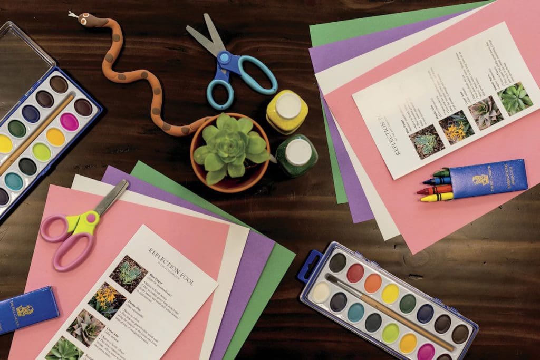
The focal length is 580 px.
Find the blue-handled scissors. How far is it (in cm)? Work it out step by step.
Location: (229, 66)
Endpoints: (187, 25), (264, 94)
Apparent size = sqrt((264 - 187)^2 + (94 - 25)^2) = 103 px
Real size ≈ 12.9 cm
Distance from the camera = focal length * real size / apparent size = 580 * 12.9 / 103 = 72.6 cm
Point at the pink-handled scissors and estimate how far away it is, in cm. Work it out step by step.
Location: (78, 228)
Endpoints: (52, 259), (126, 181)
Apparent size = sqrt((126 - 52)^2 + (259 - 181)^2) = 108 px
Real size ≈ 13.2 cm
Distance from the camera = focal length * real size / apparent size = 580 * 13.2 / 108 = 70.9 cm
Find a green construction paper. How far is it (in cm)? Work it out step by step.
Location: (334, 165)
Endpoints: (323, 110), (343, 202)
Apparent size = sqrt((343 - 323)^2 + (202 - 110)^2) = 94 px
Real size ≈ 11.9 cm
Distance from the camera = focal length * real size / apparent size = 580 * 11.9 / 94 = 73.4 cm
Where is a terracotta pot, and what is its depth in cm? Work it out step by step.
Location: (228, 181)
Endpoints: (195, 132), (255, 183)
Apparent size = sqrt((255 - 195)^2 + (183 - 132)^2) = 79 px
Real size ≈ 9.3 cm
Distance from the camera = focal length * real size / apparent size = 580 * 9.3 / 79 = 68.3 cm
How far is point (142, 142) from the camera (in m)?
0.729
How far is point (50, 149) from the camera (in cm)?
71.6
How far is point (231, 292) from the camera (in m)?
0.729
